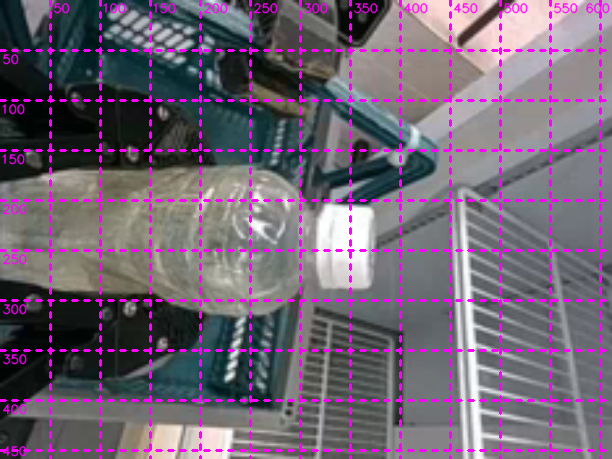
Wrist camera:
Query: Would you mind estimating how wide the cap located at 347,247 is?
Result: ~2.1 centimeters.
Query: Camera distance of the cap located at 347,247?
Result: ~13.8 centimeters.
